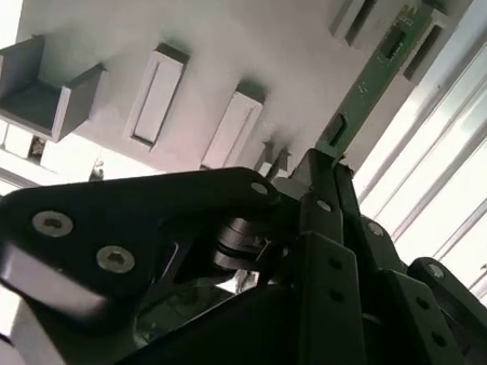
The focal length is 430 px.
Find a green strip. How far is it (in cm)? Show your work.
Position in the image: (411, 22)
Opposite edges: (326, 154), (419, 12)
Size in pixels = sqrt((419 - 326)^2 + (154 - 12)^2) = 170 px
Actual size ≈ 6.1 cm
Depth = focal length * actual size / size in pixels = 430 * 6.1 / 170 = 15.4 cm
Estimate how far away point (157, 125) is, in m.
0.248
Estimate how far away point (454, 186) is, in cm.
29.2
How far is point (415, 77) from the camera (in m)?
0.222
